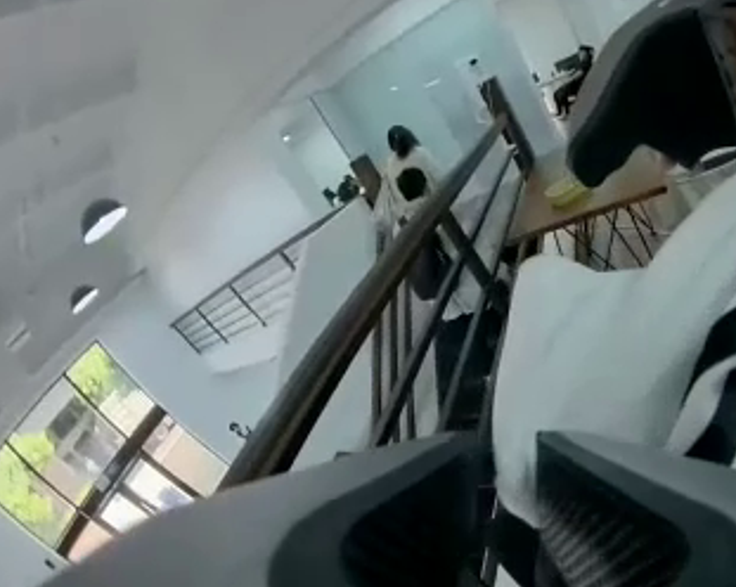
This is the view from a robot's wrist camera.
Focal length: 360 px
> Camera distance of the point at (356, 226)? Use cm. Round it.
~329 centimeters
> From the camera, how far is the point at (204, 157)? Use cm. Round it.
~392 centimeters
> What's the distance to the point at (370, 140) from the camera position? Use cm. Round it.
~495 centimeters
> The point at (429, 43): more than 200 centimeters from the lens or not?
Yes
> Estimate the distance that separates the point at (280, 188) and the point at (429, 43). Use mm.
~2518 millimeters
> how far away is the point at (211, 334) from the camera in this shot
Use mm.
~7001 millimeters
